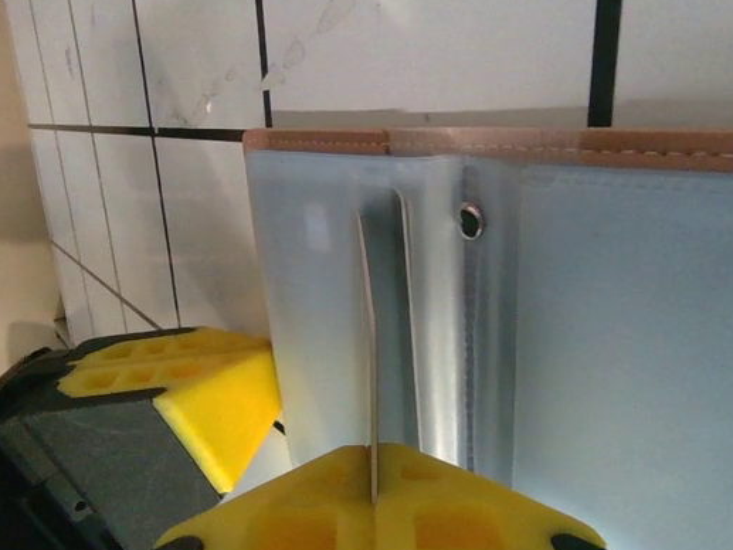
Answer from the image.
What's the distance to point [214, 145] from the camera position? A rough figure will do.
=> 0.19 meters
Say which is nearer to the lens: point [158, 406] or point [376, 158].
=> Point [376, 158]
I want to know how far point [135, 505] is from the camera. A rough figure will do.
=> 0.15 meters
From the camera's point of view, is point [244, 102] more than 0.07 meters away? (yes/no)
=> Yes
